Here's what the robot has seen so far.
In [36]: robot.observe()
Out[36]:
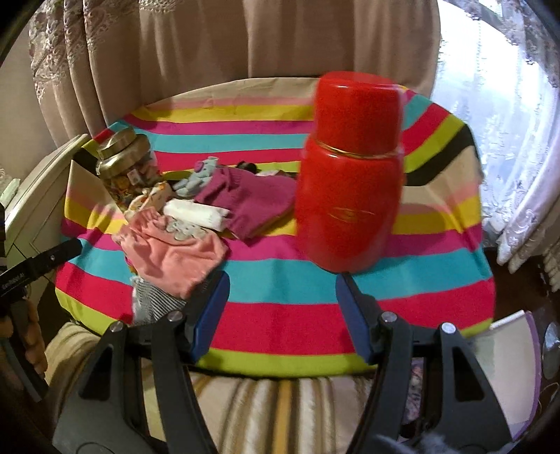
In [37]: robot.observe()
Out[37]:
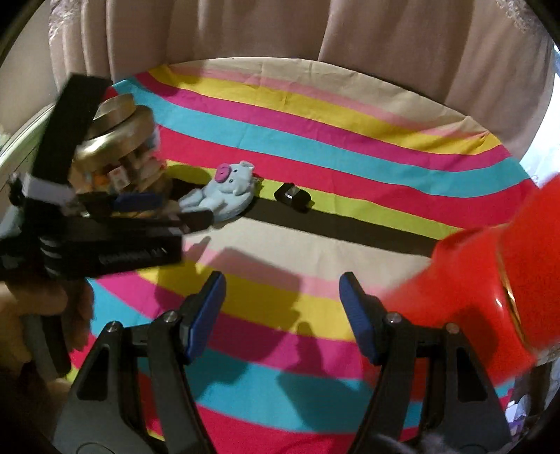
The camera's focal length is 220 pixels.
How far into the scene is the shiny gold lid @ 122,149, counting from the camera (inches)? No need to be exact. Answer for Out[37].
7
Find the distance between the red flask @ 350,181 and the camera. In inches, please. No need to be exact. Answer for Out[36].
7
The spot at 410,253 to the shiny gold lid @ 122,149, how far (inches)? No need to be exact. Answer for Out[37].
16
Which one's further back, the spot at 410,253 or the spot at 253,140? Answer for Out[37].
spot at 253,140
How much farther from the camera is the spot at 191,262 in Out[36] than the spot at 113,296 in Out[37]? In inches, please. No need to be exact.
3
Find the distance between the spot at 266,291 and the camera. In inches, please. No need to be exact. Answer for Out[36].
11
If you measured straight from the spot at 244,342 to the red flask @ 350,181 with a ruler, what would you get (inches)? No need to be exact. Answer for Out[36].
8
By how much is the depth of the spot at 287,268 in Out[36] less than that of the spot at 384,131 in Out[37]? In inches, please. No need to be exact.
4
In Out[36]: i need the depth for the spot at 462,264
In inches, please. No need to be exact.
10
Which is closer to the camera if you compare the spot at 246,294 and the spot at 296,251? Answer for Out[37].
spot at 246,294
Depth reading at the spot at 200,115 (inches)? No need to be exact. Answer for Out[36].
22
